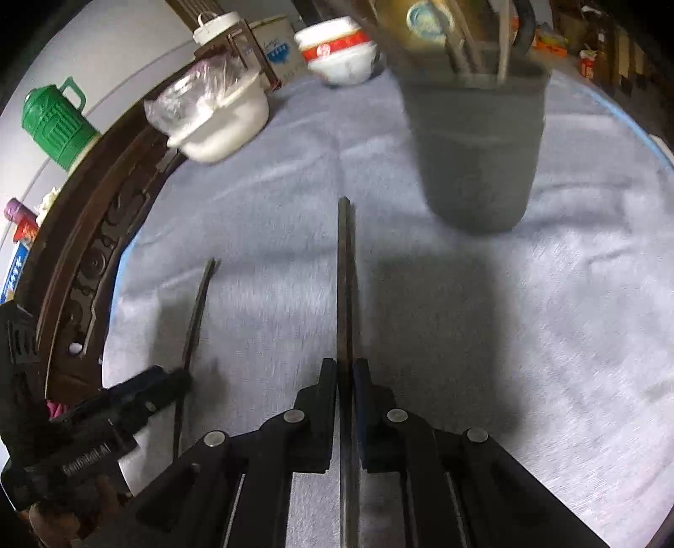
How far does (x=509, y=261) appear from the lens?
0.410ft

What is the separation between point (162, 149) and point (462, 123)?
606 mm

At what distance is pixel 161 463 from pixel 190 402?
0.272 ft

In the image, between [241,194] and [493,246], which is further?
[241,194]

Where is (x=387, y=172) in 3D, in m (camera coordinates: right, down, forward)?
(0.037, -0.099, 0.188)

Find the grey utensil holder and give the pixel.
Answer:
(476,143)

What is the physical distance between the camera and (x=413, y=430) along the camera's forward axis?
6.9 centimetres

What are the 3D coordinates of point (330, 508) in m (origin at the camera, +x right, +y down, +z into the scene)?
(-0.006, 0.117, 0.109)

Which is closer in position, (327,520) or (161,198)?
(327,520)

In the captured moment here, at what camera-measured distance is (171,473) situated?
0.047 metres

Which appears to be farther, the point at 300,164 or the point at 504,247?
the point at 300,164

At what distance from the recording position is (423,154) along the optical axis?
11.3 centimetres

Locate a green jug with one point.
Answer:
[55, 122]

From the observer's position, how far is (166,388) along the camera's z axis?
5.00 inches

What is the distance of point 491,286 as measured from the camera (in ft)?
0.410

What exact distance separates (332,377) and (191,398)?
143 millimetres

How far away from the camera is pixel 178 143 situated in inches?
10.72

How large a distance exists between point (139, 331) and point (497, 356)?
1.123 ft

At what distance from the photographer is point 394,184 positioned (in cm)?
18.0
